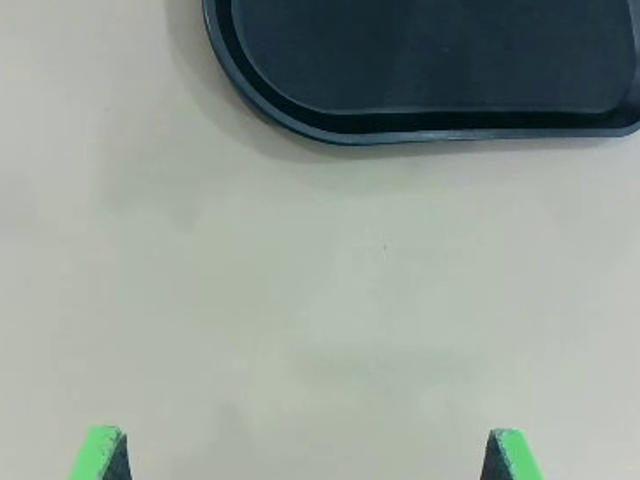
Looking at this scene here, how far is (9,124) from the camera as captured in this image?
0.23 m

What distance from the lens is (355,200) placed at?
0.28m

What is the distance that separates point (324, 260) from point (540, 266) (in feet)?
0.40

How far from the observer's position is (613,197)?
0.33 m

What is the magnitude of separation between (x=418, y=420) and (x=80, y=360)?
0.16 metres

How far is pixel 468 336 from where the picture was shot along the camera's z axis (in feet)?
0.99

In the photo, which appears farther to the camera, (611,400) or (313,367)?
(611,400)

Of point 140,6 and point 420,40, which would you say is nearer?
point 140,6

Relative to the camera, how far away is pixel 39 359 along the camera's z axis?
0.23m

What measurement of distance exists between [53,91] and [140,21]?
0.05 meters

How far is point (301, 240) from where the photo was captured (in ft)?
0.89

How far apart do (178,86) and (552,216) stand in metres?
0.20

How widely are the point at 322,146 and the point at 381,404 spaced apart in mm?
122

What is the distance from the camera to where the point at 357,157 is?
27.9cm

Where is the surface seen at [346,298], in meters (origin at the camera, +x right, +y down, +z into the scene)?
(0.012, 0.026, 0.280)

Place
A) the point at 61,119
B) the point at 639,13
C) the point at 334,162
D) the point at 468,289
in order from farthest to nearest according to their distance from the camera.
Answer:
1. the point at 639,13
2. the point at 468,289
3. the point at 334,162
4. the point at 61,119

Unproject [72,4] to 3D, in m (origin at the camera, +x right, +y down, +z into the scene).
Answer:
(-0.101, -0.099, 0.234)

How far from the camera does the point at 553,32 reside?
310mm

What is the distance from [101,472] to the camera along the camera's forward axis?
10.6 cm

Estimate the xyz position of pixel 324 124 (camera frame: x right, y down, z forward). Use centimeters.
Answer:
(0.2, -4.9, 26.2)

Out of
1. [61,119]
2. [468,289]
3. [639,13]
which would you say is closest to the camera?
[61,119]

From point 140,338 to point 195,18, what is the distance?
136 millimetres
